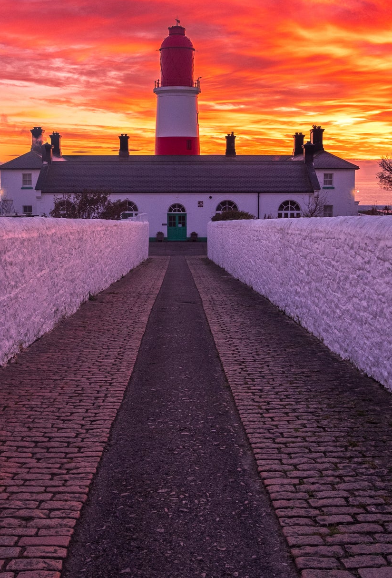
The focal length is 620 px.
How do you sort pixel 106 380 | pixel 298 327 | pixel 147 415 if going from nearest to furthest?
pixel 147 415
pixel 106 380
pixel 298 327

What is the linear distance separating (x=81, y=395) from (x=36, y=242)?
295cm

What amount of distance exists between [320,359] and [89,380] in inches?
112

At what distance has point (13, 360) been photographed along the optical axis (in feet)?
24.5

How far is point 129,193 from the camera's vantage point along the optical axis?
46713 millimetres

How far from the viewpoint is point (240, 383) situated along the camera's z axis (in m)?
6.75

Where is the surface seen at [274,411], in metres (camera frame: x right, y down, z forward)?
(0.72, 1.10, 5.82)

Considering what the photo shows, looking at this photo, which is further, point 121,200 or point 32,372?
point 121,200

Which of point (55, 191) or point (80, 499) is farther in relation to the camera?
point (55, 191)

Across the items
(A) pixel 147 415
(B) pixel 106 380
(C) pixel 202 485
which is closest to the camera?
(C) pixel 202 485

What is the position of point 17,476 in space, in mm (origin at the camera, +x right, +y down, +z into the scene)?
(-1227, 1273, 4371)

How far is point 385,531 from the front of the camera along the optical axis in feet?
12.2

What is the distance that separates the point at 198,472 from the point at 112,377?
2633 millimetres

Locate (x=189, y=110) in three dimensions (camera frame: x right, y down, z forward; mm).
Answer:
(-511, -14205, 47911)

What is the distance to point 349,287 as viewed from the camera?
293 inches

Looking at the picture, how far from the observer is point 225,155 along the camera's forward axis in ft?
170

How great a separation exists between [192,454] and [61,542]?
152 centimetres

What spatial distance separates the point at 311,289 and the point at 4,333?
4532 millimetres

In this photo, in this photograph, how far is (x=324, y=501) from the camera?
407cm

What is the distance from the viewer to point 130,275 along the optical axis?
19.9 meters

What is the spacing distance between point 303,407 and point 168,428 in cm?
133

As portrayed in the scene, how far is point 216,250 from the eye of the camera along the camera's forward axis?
26113 mm

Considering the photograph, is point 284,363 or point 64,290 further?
point 64,290
